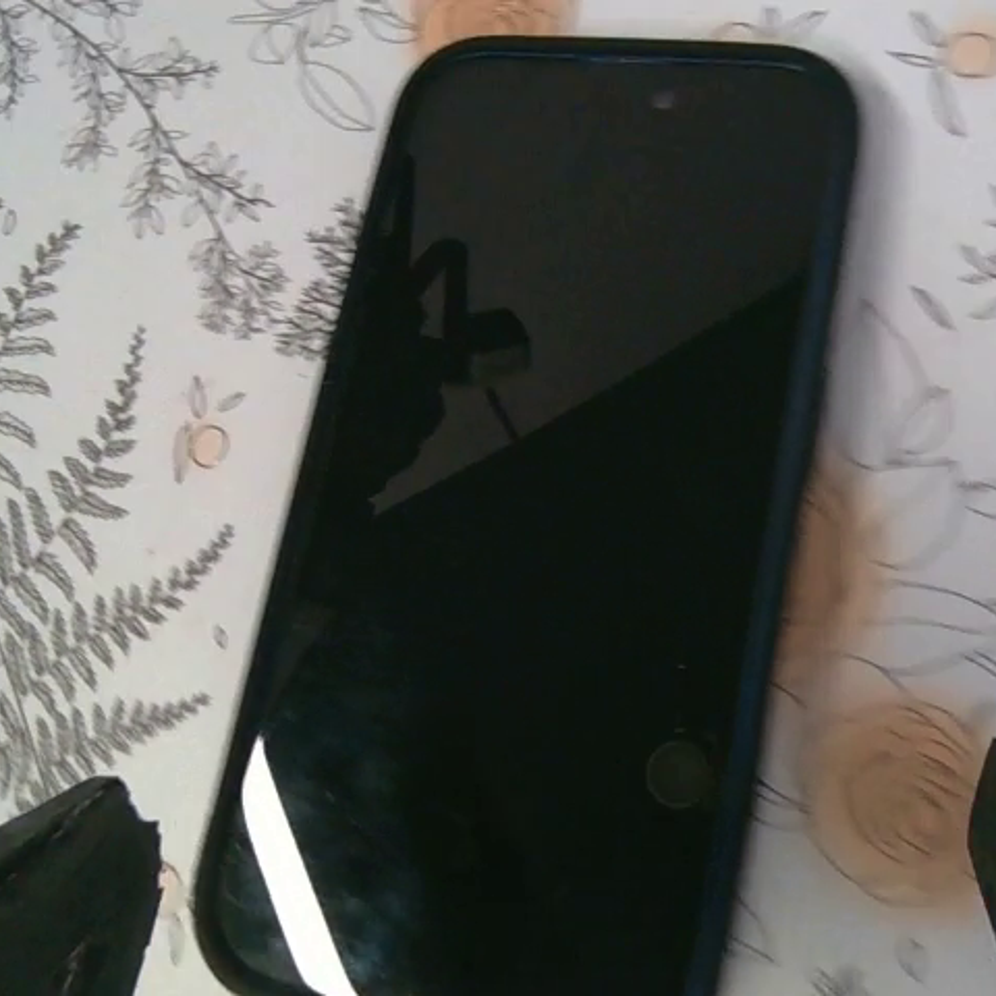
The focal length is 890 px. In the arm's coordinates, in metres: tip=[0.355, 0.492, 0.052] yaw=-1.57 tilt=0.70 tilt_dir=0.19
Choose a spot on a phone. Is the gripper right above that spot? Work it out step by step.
Phone: pixel (569, 519)
Spot straight below the gripper: (621, 798)
Gap right in the picture ≈ -0.007 m
Gap up in the picture ≈ 0.040 m
Picture right, in the arm's axes = (cos(yaw), sin(yaw)) = (cos(-1.57), sin(-1.57)) = (0.001, -1.000)
Picture up, in the arm's axes = (-sin(yaw), cos(yaw)) = (1.000, 0.001)
Move = gap right × picture right + gap up × picture up = -0.007 × (0.001, -1.000) + 0.040 × (1.000, 0.001) = (0.040, 0.007) m
Target = tip + move = (0.355, 0.492) + (0.040, 0.007) = (0.395, 0.499) m
Length of the move = √(0.040² + 0.007²) = 0.041 m
Lined up (within 0.02 m)? 0.041 ≥ 0.02, so no
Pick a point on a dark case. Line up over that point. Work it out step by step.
Dark case: pixel (826, 310)
Spot straight below the gripper: (621, 798)
Gap right in the picture ≈ 0.033 m
Gap up in the picture ≈ 0.070 m
Picture right, in the arm's axes = (cos(yaw), sin(yaw)) = (cos(-1.57), sin(-1.57)) = (0.001, -1.000)
Picture up, in the arm's axes = (-sin(yaw), cos(yaw)) = (1.000, 0.001)
Move = gap right × picture right + gap up × picture up = 0.033 × (0.001, -1.000) + 0.070 × (1.000, 0.001) = (0.070, -0.033) m
Target = tip + move = (0.355, 0.492) + (0.070, -0.033) = (0.425, 0.459) m
Length of the move = √(0.070² + (-0.033)²) = 0.077 m
Lined up already (within 0.02 m)? 0.077 ≥ 0.02, so no
